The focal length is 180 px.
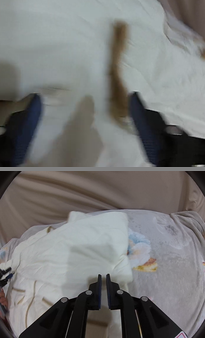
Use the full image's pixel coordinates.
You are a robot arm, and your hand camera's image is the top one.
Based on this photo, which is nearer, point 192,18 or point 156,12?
point 156,12

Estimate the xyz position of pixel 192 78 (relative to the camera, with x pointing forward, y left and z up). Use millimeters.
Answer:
(318, -173, 4)

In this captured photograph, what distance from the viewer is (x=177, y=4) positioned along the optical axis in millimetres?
364

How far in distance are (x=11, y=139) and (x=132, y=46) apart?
0.628 feet

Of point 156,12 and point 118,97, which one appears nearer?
point 118,97

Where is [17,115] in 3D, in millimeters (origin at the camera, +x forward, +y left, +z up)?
(90, 45, -19)

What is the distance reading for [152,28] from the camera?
28.7 centimetres

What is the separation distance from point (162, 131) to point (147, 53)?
7.08 inches

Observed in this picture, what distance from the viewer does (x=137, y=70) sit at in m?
0.228

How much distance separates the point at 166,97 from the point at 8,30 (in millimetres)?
224

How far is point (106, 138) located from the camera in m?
0.170

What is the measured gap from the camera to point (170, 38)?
1.210 ft

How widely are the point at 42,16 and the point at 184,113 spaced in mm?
256

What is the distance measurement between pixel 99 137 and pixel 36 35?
0.346ft

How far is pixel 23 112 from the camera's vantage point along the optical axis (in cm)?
9.3

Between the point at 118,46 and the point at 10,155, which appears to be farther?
the point at 118,46

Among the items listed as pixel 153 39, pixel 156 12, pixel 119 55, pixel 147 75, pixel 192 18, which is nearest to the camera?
pixel 119 55

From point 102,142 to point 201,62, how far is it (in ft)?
0.992

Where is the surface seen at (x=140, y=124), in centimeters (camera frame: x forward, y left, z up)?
(10.5, -2.2, -2.5)

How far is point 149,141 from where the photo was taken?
0.092 metres

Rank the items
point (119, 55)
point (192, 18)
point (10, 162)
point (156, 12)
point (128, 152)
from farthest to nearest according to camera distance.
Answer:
point (192, 18), point (156, 12), point (119, 55), point (128, 152), point (10, 162)

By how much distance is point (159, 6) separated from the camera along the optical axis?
1.126 feet

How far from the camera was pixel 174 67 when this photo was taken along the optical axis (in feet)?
0.944
